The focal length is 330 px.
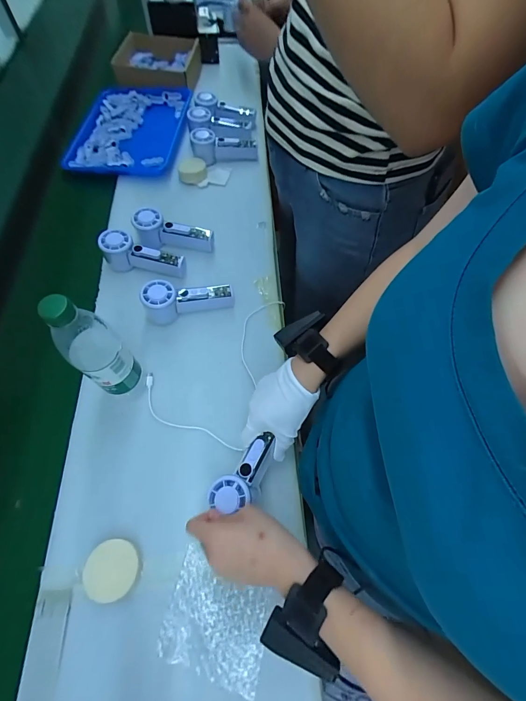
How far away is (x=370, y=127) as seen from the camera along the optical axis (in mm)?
394

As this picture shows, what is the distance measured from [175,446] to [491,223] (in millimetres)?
455

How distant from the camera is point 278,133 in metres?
0.479

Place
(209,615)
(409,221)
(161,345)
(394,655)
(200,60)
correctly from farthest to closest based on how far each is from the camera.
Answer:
(200,60) → (161,345) → (409,221) → (209,615) → (394,655)

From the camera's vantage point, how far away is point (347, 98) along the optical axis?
1.278ft

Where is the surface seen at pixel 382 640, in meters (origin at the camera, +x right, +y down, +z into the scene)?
(0.089, 0.215, 0.249)

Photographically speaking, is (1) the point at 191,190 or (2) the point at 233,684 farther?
(1) the point at 191,190

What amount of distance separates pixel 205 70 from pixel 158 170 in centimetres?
48.2

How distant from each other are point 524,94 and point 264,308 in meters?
0.457

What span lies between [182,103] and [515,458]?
1.085 meters

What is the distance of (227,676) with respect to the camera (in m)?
0.358

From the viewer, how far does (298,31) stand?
397mm

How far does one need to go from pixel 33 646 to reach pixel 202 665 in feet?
0.671

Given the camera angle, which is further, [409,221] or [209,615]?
[409,221]

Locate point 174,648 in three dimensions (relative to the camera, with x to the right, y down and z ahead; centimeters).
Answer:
(-10.0, 33.7, 37.9)

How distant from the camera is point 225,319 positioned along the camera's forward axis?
0.608 m

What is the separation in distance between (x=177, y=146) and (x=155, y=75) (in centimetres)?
27.5

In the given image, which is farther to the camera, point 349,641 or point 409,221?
point 409,221

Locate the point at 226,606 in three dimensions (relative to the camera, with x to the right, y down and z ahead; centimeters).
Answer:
(-4.3, 30.3, 39.6)

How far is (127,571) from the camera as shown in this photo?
406mm

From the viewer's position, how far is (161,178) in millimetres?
763

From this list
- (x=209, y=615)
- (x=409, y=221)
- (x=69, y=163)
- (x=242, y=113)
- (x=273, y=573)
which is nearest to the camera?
(x=273, y=573)

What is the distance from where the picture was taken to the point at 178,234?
64.6cm
